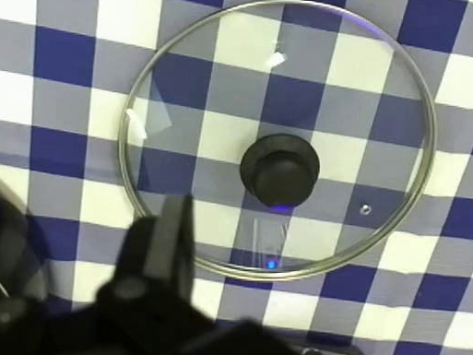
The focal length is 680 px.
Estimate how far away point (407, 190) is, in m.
0.56
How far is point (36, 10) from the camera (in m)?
0.48
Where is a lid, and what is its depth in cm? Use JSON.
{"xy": [277, 140], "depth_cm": 49.5}
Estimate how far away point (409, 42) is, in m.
0.50
